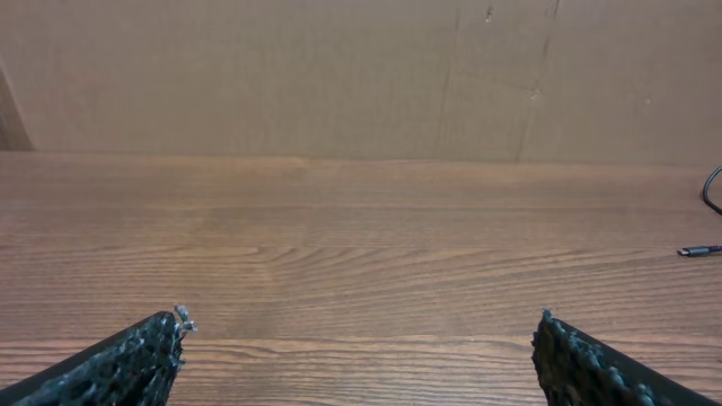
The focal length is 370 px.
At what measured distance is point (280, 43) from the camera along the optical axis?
541 mm

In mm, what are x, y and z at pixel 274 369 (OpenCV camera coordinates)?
(-66, 124, 274)

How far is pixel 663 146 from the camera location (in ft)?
2.108

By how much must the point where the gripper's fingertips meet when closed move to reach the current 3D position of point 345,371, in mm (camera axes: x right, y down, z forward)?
(-12, 93, 180)

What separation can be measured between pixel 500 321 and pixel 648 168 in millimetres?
513

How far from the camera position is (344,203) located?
0.491 m

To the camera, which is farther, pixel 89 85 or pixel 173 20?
pixel 89 85

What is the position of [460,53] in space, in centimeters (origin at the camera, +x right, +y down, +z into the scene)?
(15.0, -23.0, 55.7)

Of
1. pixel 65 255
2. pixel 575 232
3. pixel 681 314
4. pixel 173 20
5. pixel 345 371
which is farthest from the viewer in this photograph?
pixel 173 20

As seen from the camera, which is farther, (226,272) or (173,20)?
(173,20)

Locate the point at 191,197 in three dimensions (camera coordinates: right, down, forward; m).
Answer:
(-0.230, -0.008, 0.489)

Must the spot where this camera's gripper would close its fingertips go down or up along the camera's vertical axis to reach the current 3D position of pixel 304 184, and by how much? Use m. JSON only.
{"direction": "up", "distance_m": 0.062}

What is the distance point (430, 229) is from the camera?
0.444 meters

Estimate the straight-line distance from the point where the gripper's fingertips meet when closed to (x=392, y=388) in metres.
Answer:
0.198

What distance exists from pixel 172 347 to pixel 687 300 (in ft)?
1.483

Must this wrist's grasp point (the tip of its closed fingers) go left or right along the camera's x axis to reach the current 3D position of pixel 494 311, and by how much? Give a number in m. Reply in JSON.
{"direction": "right", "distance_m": 0.121}

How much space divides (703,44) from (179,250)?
799 mm

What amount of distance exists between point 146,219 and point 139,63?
263mm

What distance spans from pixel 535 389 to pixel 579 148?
509 millimetres

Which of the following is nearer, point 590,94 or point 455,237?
point 455,237

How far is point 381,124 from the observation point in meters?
0.607

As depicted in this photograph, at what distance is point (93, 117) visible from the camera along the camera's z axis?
1.913ft

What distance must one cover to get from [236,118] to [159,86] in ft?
0.401

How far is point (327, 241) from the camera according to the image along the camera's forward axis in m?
0.416

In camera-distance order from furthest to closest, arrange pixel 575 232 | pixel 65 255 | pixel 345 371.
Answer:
1. pixel 575 232
2. pixel 65 255
3. pixel 345 371

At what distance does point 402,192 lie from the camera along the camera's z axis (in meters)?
0.523

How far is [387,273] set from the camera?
0.372 metres
